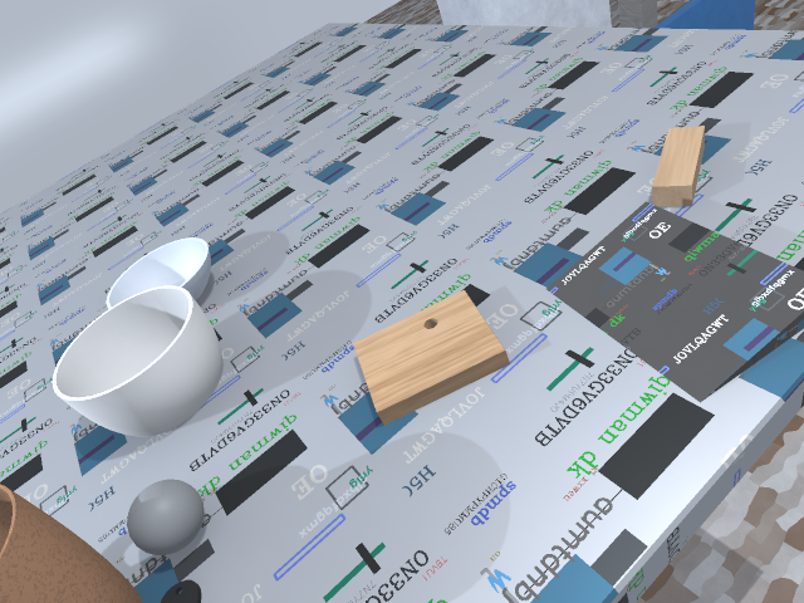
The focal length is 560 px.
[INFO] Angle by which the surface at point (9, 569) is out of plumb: 0 deg
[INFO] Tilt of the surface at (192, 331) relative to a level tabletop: 90 deg
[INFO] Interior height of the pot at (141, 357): 2.2 inches
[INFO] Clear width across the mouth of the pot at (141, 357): 4.0 inches
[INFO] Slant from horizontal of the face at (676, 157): 0 deg
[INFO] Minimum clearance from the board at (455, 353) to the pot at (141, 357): 4.2 inches
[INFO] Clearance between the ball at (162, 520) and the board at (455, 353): 4.4 inches
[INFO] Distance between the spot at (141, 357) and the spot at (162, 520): 7.6 inches
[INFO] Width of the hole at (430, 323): 0.4 inches
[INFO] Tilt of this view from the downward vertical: 52 deg
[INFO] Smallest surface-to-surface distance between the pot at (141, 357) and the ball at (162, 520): 2.5 inches
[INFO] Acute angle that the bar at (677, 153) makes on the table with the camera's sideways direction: 63 deg
